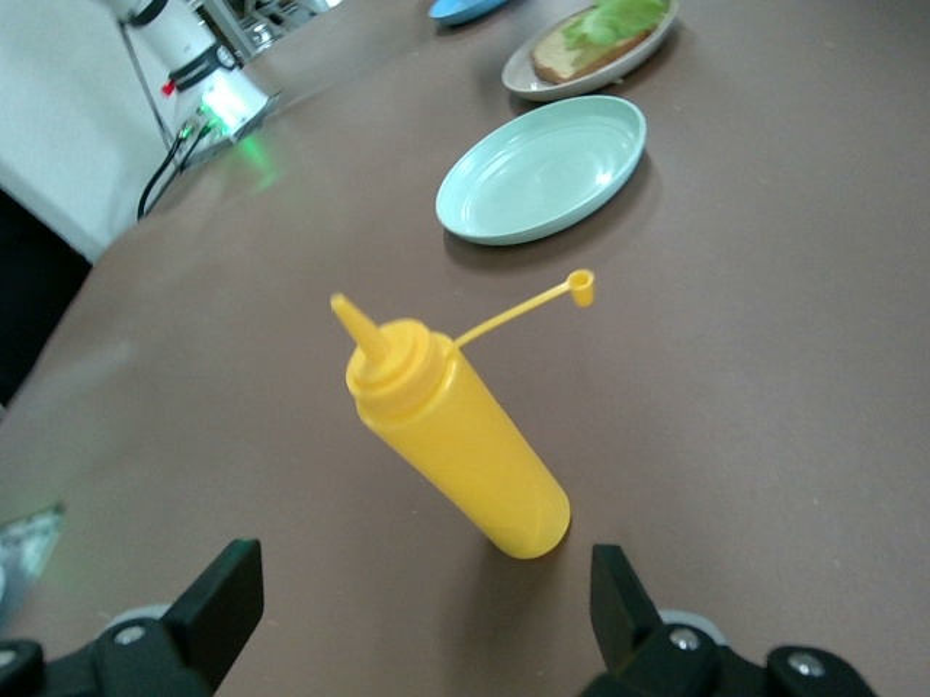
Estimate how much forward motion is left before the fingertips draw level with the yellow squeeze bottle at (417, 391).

Depth-wise, along the approach, the yellow squeeze bottle at (417, 391) lies in front of the fingers by 4.0 centimetres.

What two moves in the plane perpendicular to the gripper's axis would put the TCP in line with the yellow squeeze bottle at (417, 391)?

In the gripper frame, pointing the fingers straight at the yellow squeeze bottle at (417, 391) calls for a shift of 0.7 centimetres to the left and 4.1 centimetres up.

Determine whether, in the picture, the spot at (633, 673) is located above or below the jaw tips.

In the picture, the spot at (633, 673) is below the jaw tips.

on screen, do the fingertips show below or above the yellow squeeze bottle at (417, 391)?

The fingertips appear below the yellow squeeze bottle at (417, 391) in the photo.

